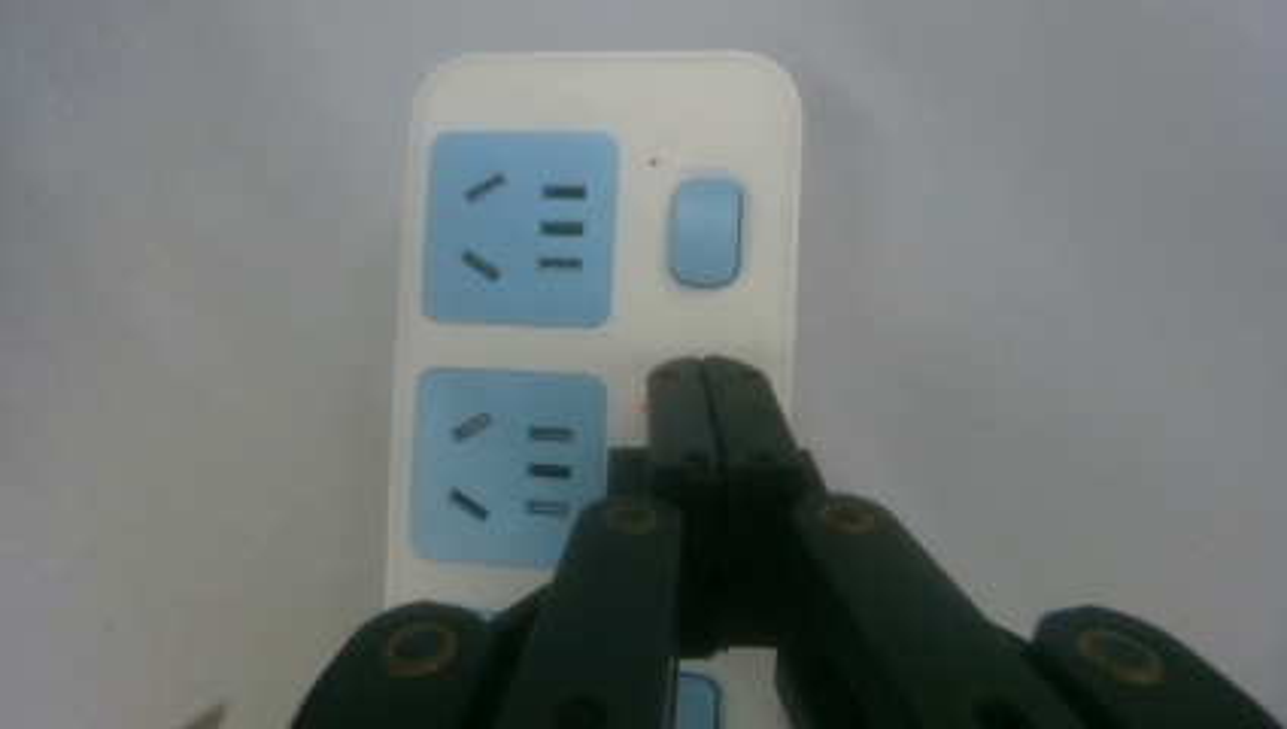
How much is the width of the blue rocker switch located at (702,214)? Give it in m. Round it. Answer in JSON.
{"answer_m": 0.01}
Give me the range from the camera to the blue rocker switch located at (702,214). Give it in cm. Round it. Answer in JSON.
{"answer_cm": 11}
